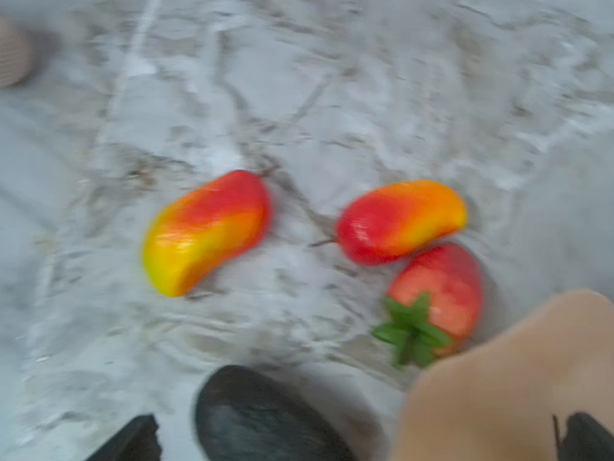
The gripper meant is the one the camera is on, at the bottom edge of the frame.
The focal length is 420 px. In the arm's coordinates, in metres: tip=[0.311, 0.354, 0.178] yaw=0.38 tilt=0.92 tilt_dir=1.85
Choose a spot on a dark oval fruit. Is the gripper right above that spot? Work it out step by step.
Dark oval fruit: pixel (274, 448)
Spot straight below the gripper: (332, 425)
Error right in the image ≈ -0.027 m
Error up in the image ≈ -0.009 m
Image right, in the arm's axes = (cos(yaw), sin(yaw)) = (cos(0.38), sin(0.38)) = (0.929, 0.371)
Image up, in the arm's axes = (-sin(yaw), cos(yaw)) = (-0.371, 0.929)
Move = error right * image right + error up * image up = -0.027 * (0.929, 0.371) + (-0.009) * (-0.371, 0.929) = (-0.022, -0.018) m
New position = tip + move = (0.311, 0.354) + (-0.022, -0.018) = (0.289, 0.336) m
Length of the move = sqrt((-0.022)^2 + (-0.018)^2) = 0.028 m
Lined up (within 0.02 m)? 0.028 >= 0.02, so no
